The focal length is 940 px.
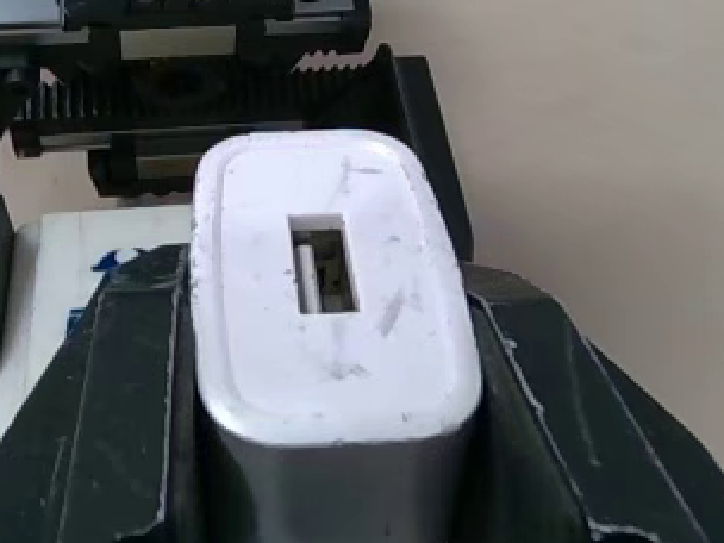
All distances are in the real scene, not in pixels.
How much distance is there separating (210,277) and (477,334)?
0.89 inches

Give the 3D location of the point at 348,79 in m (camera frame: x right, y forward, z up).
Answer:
(-0.002, 0.167, 0.034)

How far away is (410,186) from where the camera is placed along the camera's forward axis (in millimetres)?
88

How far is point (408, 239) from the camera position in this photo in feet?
0.274

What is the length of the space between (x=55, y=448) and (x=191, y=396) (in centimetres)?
1.2

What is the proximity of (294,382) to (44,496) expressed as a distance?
0.021 meters

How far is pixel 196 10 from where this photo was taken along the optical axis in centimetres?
14.3

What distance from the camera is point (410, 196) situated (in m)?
0.087

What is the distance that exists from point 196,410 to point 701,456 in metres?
0.036

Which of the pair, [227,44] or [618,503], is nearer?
[618,503]

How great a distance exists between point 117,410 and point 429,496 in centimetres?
2.6

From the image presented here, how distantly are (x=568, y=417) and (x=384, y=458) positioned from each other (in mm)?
14

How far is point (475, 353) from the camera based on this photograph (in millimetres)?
77

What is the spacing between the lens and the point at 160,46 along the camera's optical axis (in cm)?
15.0

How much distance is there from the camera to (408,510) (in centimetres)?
7.7

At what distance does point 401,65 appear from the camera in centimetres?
16.5

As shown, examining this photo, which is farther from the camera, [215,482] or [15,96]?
[15,96]

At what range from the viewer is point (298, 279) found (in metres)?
0.083

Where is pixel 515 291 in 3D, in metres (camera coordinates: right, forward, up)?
(0.013, 0.084, -0.002)

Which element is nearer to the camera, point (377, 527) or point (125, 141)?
point (377, 527)

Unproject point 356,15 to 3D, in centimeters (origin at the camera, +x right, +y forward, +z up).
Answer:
(-0.1, 15.3, 4.2)
